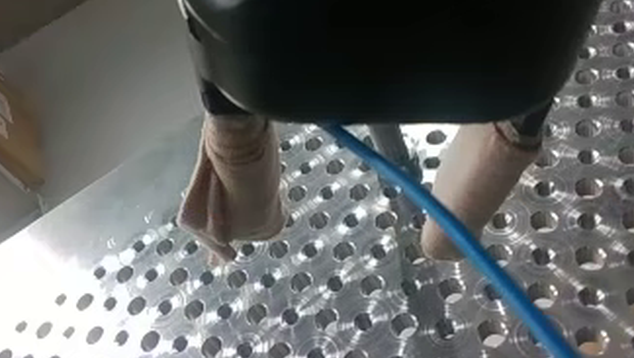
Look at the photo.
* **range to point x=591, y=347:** 17.2 cm
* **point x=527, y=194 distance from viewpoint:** 21.3 cm
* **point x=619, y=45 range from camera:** 24.3 cm
